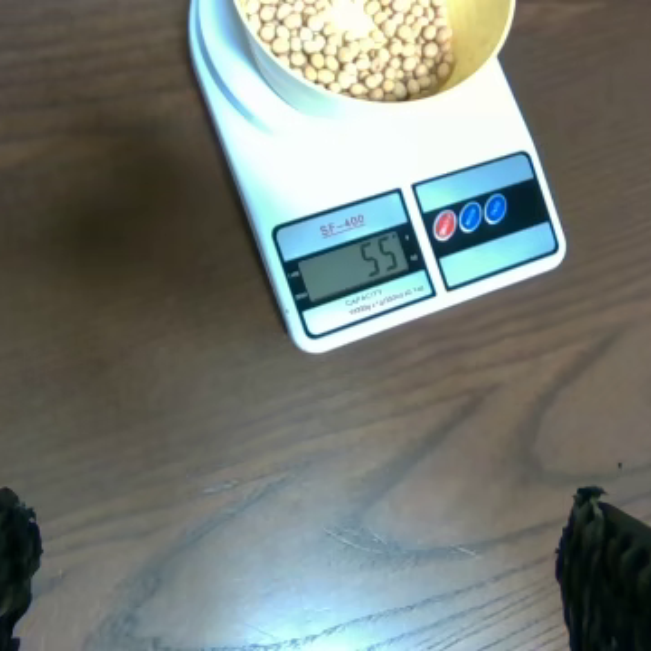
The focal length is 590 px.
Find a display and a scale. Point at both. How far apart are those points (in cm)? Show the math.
Display: pixel (367, 261), depth: about 27.9 cm
Scale: pixel (404, 219), depth: about 28.4 cm
Gap across the image: about 2.7 cm
Depth gap = 28.4 - 27.9 = 0.5 cm
Total distance = sqrt(gap across the image^2 + depth gap^2) = sqrt(2.7^2 + 0.5^2) = 2.7 cm
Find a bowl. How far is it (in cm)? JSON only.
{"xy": [476, 55], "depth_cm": 24.5}
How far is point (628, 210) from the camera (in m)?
0.329
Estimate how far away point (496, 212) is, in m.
0.294
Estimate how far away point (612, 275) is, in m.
0.320
